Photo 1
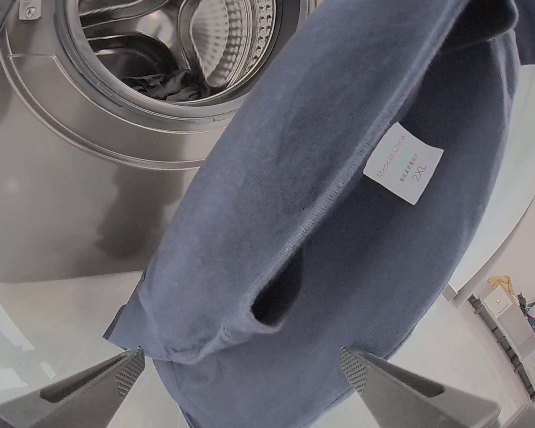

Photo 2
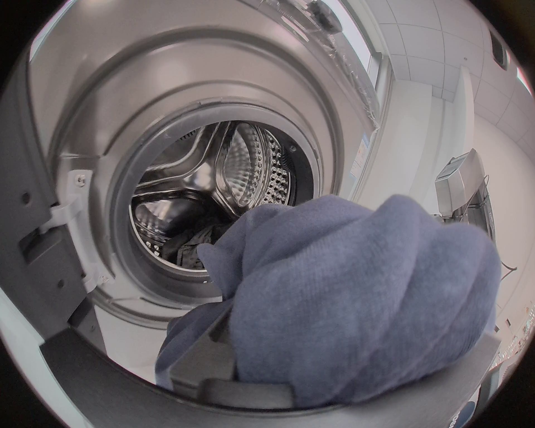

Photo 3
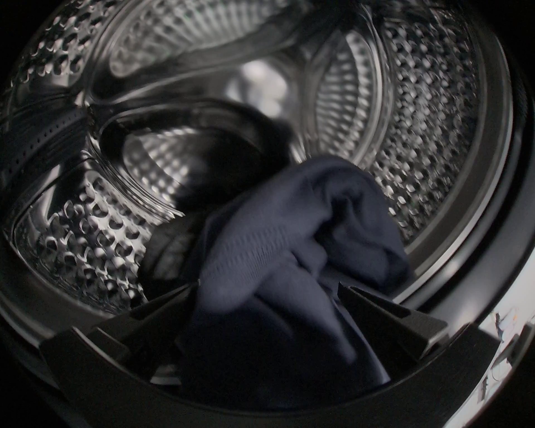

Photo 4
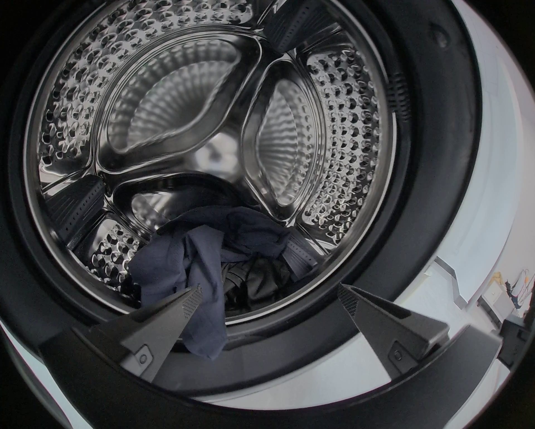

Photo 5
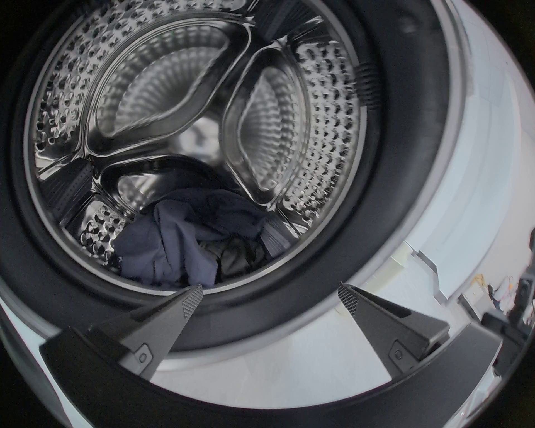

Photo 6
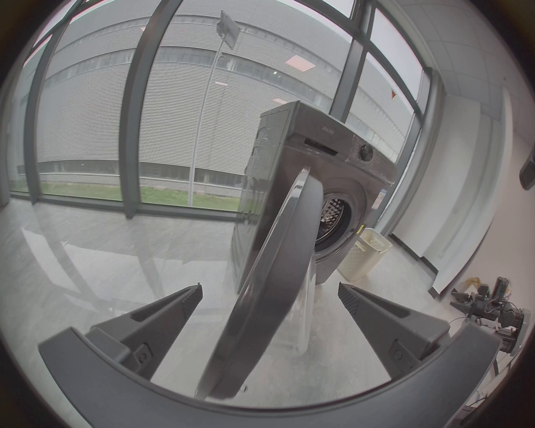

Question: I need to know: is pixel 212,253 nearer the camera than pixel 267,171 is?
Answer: nope

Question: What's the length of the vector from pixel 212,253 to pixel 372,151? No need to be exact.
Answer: 39 inches

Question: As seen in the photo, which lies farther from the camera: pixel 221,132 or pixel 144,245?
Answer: pixel 221,132

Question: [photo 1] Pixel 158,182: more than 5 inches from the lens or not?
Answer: yep

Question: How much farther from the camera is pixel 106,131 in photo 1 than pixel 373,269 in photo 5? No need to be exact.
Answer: 3 inches

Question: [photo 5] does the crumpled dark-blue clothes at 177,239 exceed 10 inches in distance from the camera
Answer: nope

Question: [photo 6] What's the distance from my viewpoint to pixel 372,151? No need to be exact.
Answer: 16 inches

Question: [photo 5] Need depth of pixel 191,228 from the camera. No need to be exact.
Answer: 8 inches

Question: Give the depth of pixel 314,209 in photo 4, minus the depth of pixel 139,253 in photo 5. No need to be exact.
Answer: 8 inches

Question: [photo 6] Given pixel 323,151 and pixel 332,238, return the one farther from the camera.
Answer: pixel 332,238

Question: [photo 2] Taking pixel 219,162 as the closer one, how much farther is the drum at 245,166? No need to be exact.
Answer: 3 inches

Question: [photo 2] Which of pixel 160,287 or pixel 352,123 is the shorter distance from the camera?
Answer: pixel 160,287

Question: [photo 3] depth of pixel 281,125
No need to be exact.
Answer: 7 inches

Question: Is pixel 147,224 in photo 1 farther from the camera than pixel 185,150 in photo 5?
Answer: yep

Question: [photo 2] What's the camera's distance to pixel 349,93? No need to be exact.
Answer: 7 inches

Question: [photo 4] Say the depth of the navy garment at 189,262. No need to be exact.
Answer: 6 inches

